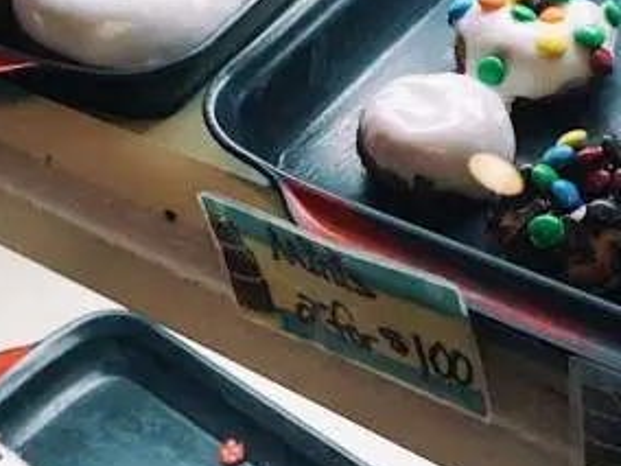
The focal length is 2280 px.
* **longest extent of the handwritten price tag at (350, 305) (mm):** 107
